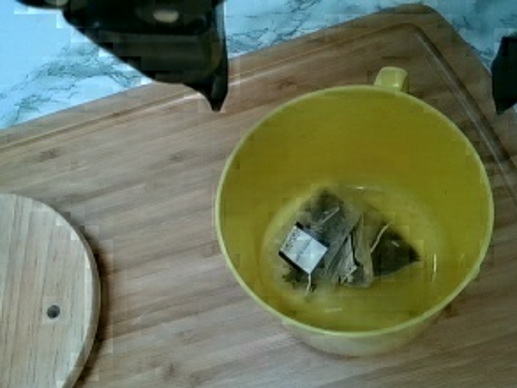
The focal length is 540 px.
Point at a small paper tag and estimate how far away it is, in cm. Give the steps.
Pixel: (302, 251)
Endpoints: (287, 239), (319, 261)
Apparent size = √((319 − 287)² + (261 − 239)²) = 39 px
Actual size ≈ 1.9 cm
Depth = focal length × actual size ÷ apparent size = 540 × 1.9 ÷ 39 = 26.3 cm
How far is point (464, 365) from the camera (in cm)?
25.9
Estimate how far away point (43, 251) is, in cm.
29.5
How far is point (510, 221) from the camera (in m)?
0.284
